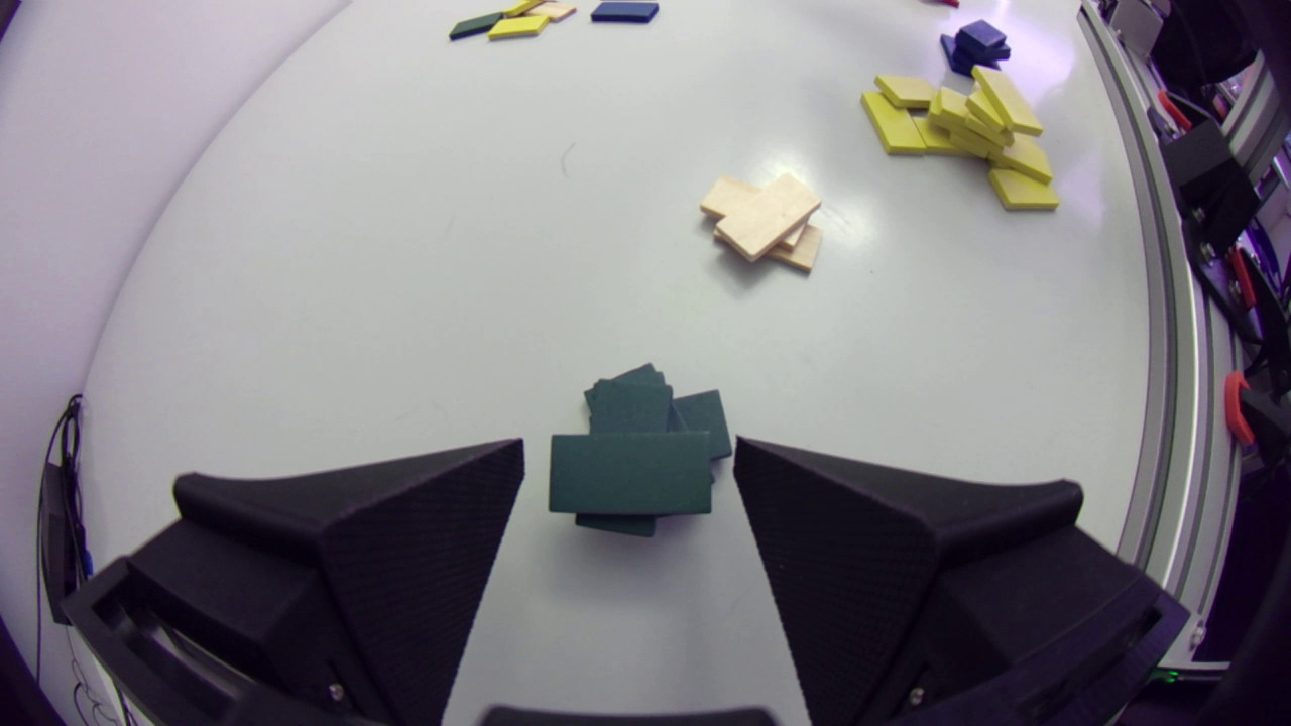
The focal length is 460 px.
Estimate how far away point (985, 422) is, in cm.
12.7
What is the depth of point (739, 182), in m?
0.174
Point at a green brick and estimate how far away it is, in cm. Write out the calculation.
Location: (620, 472)
Edge pixels: (550, 476), (710, 472)
Span in pixels = sqrt((710 - 550)^2 + (476 - 472)^2) = 160 px
Actual span: about 4.3 cm
Distance = focal length * actual span / span in pixels = 460 * 4.3 / 160 = 12.4 cm
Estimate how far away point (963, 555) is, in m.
0.040
